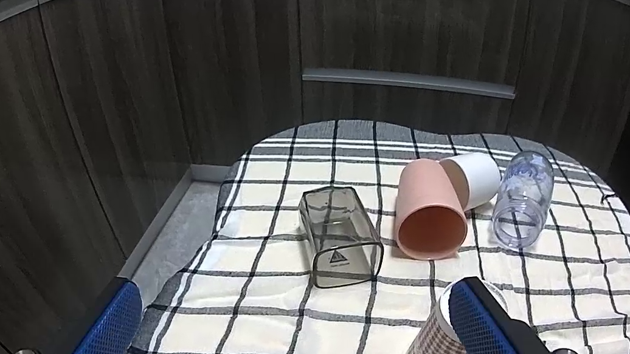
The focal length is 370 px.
If the items were listed from top to bottom as they appear in the image, would the smoky square cup at pixel [340, 237] come after the white cup at pixel [475, 176]?
A. no
B. yes
B.
Going sideways from the left border of the picture to the white cup at pixel [475, 176], would the path cross the smoky square cup at pixel [340, 237]'s horizontal position?
A. no
B. yes
B.
Which way should the wrist shift in the image, right or left, to go from hovering above the white cup at pixel [475, 176] to hovering above the smoky square cup at pixel [340, 237]?
A. right
B. left
B.
